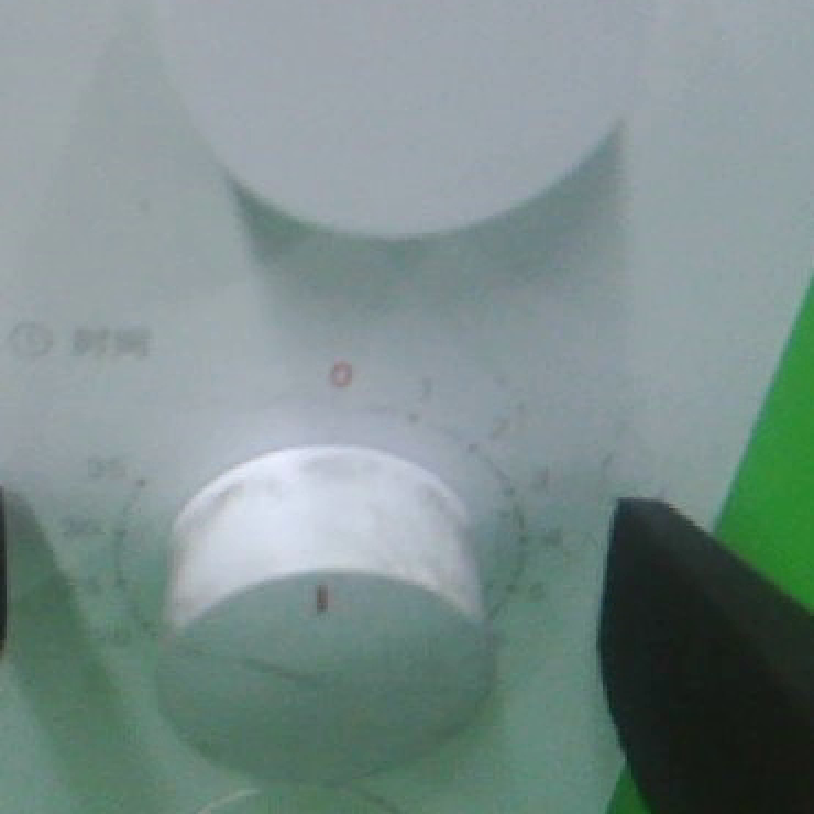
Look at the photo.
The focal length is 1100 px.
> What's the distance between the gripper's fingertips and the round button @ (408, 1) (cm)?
The gap is 6.7 cm.
